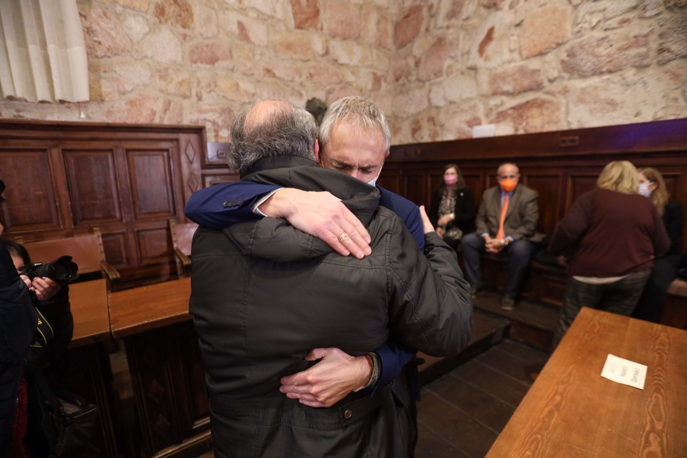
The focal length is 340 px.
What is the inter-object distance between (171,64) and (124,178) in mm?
1231

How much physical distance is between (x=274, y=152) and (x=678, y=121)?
337 centimetres

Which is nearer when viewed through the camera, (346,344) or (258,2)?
(346,344)

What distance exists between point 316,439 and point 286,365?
8.2 inches

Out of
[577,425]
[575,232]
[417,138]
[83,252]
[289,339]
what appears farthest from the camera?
[417,138]

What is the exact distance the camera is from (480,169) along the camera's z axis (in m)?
4.08

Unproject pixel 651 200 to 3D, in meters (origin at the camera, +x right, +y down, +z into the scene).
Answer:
(2.12, -0.19, 2.34)

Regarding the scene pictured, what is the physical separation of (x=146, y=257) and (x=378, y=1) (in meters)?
4.46

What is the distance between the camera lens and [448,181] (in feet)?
13.2

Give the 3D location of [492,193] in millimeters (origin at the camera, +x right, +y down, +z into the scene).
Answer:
(1670, -393, 3801)

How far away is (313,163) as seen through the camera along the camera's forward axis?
87 cm

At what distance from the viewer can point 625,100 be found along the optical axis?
119 inches

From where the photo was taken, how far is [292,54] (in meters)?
4.10

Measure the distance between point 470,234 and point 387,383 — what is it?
10.5 ft

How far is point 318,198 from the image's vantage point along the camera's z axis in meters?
0.75

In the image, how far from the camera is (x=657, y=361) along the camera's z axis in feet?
4.48

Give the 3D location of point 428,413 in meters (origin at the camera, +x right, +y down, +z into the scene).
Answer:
(0.57, 1.23, 2.26)

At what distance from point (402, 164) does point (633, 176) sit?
9.68 ft

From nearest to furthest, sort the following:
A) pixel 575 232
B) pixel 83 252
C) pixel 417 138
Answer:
pixel 575 232 → pixel 83 252 → pixel 417 138

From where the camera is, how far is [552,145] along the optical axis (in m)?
3.41

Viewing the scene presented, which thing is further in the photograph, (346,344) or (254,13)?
(254,13)

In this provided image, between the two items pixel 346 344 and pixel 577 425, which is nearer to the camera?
pixel 346 344

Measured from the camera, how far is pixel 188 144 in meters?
3.48
